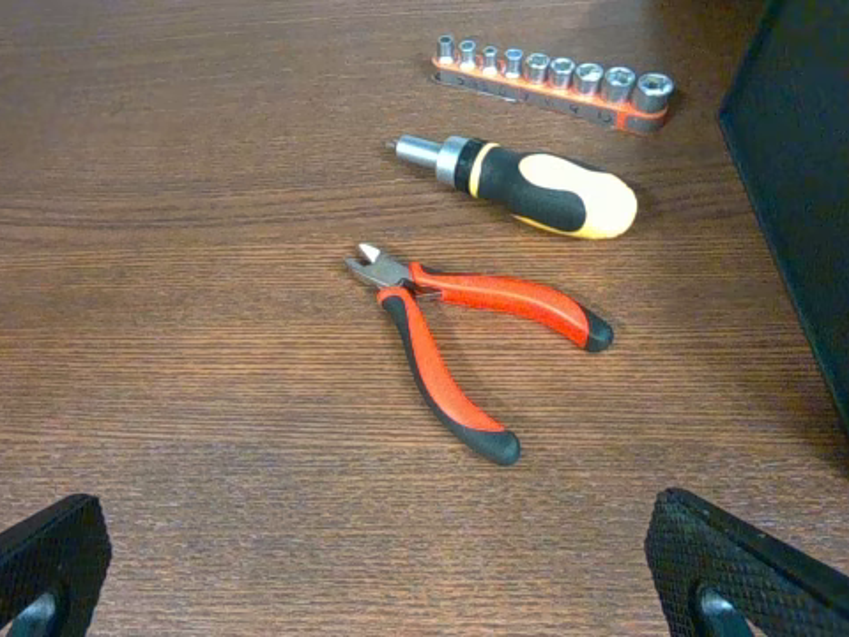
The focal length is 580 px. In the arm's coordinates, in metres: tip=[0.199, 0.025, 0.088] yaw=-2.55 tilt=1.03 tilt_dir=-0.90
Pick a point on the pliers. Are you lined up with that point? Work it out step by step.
Pliers: pixel (519, 298)
Where the gripper would land if it went straight down: (416, 600)
Error right in the picture: about 0.043 m
Error up in the picture: about 0.105 m
Picture right, in the arm's axes = (cos(yaw), sin(yaw)) = (cos(-2.55), sin(-2.55)) = (-0.830, -0.558)
Picture up, in the arm's axes = (-sin(yaw), cos(yaw)) = (0.558, -0.830)
Move = error right * picture right + error up * picture up = 0.043 * (-0.830, -0.558) + 0.105 * (0.558, -0.830) = (0.023, -0.111) m
Goal = tip + move = (0.199, 0.025) + (0.023, -0.111) = (0.222, -0.086) m
Length of the move = sqrt(0.023^2 + (-0.111)^2) = 0.113 m
Lined up (within 0.02 m)? 0.113 >= 0.02, so no
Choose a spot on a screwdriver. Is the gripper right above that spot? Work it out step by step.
Screwdriver: pixel (566, 197)
Where the gripper would land if it went straight down: (416, 600)
Error right in the picture: about 0.064 m
Error up in the picture: about 0.140 m
Picture right, in the arm's axes = (cos(yaw), sin(yaw)) = (cos(-2.55), sin(-2.55)) = (-0.830, -0.558)
Picture up, in the arm's axes = (-sin(yaw), cos(yaw)) = (0.558, -0.830)
Move = error right * picture right + error up * picture up = 0.064 * (-0.830, -0.558) + 0.140 * (0.558, -0.830) = (0.025, -0.152) m
Goal = tip + move = (0.199, 0.025) + (0.025, -0.152) = (0.224, -0.127) m
Length of the move = sqrt(0.025^2 + (-0.152)^2) = 0.154 m
Lined up (within 0.02 m)? 0.154 >= 0.02, so no
